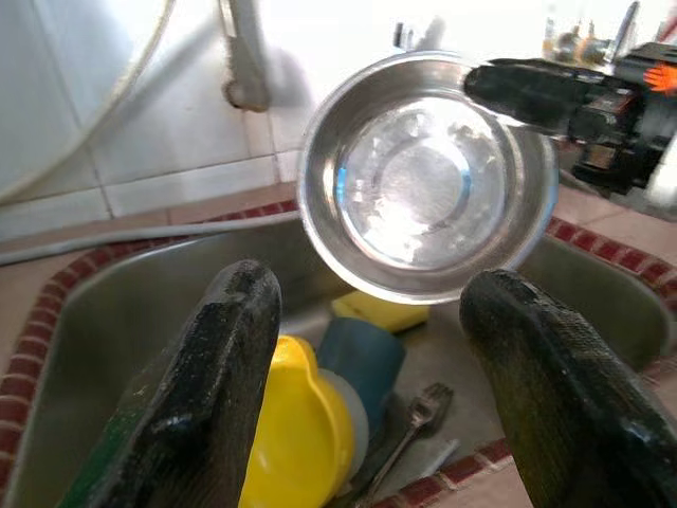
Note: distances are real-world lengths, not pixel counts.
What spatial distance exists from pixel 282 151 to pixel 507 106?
0.34m

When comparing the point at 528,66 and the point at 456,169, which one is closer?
the point at 528,66

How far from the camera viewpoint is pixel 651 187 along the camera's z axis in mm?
178

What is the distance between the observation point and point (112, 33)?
395mm

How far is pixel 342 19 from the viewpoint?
0.47 metres

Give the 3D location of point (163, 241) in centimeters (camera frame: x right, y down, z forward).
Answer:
(-17.0, -1.0, 41.1)

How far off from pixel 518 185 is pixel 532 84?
0.06 meters

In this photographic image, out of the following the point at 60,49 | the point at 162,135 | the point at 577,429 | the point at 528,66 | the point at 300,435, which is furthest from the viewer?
the point at 162,135

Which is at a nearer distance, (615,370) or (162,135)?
(615,370)

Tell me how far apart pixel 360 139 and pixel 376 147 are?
0.01 meters

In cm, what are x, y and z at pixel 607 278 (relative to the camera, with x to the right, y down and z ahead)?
(20.1, 2.0, 31.8)

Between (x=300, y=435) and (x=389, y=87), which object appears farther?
(x=300, y=435)

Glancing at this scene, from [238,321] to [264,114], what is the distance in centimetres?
44.6

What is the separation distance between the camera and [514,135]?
243 mm

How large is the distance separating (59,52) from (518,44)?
47.1cm

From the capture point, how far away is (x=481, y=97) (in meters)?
0.22

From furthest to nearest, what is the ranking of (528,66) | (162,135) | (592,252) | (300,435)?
(162,135) → (592,252) → (300,435) → (528,66)

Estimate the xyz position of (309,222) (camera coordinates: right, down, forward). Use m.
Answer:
(-0.018, -0.017, 0.251)

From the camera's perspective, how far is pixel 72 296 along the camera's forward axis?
0.34 meters

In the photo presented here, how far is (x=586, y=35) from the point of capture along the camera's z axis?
0.57 meters

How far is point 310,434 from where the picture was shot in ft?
0.96

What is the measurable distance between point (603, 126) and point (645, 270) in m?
0.17

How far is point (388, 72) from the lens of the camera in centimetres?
24.1
